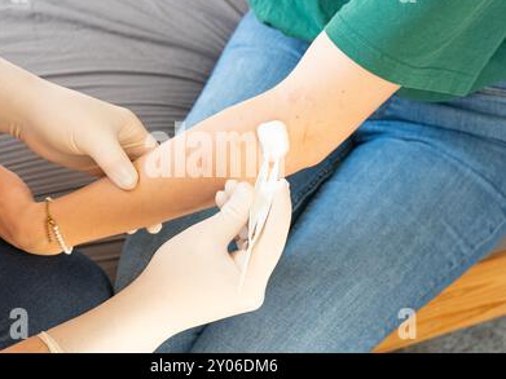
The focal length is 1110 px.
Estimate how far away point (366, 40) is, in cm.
85.2
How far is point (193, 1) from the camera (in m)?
1.223
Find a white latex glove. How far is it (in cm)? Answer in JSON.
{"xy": [185, 281], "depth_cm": 88.5}
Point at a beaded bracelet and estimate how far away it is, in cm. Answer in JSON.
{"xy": [55, 229], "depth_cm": 96.2}
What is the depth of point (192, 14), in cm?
121.9
